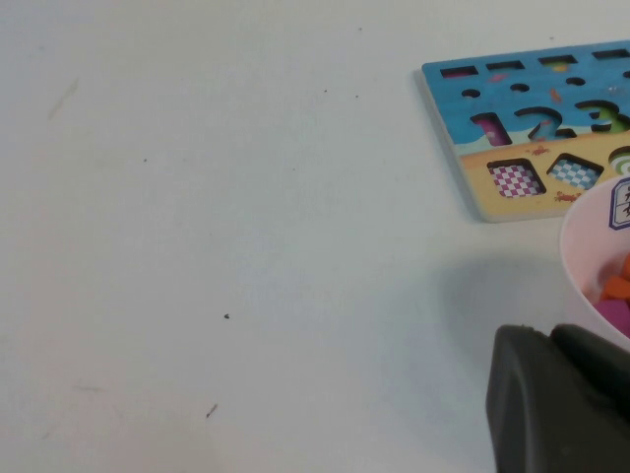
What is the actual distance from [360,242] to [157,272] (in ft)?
0.36

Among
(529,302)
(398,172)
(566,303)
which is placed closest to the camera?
(566,303)

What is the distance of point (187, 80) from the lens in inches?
19.22

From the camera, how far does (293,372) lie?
26.3 centimetres

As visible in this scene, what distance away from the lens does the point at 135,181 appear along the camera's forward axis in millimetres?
385

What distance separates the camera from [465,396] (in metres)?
0.25

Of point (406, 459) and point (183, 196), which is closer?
point (406, 459)

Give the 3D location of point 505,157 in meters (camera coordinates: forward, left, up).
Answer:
(0.364, -0.114, 0.051)

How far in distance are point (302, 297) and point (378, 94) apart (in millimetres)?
208

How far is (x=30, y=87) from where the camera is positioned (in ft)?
1.64

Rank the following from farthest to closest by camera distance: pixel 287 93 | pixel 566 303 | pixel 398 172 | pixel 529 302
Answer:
pixel 287 93, pixel 398 172, pixel 529 302, pixel 566 303

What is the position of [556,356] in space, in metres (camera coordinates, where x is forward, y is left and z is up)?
(0.098, -0.039, -0.018)

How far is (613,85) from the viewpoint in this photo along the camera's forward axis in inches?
16.30

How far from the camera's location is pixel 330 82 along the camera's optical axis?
46.6 centimetres

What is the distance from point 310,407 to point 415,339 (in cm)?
5.8

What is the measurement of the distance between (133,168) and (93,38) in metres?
0.24

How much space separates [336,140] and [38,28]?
0.38 metres

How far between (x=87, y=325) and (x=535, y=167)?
262mm

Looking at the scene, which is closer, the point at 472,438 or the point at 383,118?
the point at 472,438

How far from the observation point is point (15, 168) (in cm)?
40.7

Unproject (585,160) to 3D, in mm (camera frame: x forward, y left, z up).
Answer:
(354, -157, 48)

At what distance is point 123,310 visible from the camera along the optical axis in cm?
30.1

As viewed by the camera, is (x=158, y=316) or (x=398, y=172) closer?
(x=158, y=316)
